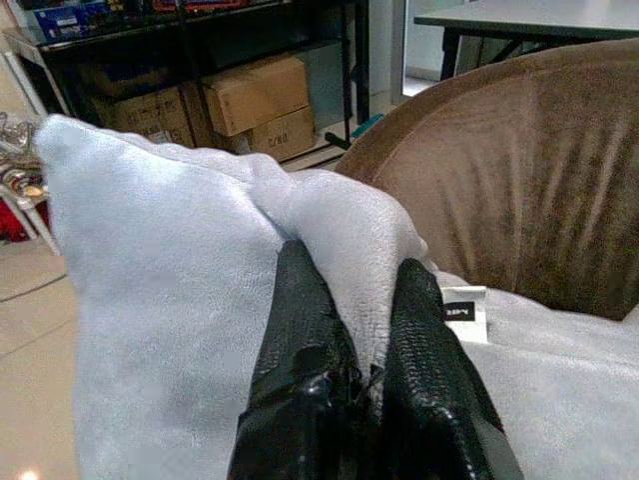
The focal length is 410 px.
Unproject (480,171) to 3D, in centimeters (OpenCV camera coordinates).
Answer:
(23.2, -9.6, 59.0)

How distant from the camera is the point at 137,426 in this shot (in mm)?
108

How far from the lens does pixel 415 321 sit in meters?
0.062

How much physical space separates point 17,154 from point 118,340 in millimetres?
1561

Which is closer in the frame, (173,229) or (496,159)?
(173,229)

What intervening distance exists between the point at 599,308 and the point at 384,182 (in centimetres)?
37.2

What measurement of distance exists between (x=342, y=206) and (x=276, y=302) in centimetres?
2.4

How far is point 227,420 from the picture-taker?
0.100 meters

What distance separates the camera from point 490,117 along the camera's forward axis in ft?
1.924

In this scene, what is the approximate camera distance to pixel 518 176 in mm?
592

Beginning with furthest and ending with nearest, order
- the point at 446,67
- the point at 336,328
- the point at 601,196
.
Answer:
the point at 446,67 > the point at 601,196 > the point at 336,328

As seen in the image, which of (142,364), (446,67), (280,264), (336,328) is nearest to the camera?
(336,328)

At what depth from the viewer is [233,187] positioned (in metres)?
0.120

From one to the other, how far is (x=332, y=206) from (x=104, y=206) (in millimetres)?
78

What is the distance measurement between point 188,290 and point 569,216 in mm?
617

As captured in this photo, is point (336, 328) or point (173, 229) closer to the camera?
point (336, 328)

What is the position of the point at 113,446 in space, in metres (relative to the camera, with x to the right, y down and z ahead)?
(-0.057, 0.057, 0.110)

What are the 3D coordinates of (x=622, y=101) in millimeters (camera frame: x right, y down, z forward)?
(404, -183, 544)

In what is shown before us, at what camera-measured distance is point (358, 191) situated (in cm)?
8.4

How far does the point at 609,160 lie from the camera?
1.803 ft

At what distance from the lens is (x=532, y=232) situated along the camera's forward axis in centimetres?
61.1

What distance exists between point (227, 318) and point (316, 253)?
39 mm

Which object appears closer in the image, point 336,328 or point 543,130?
point 336,328
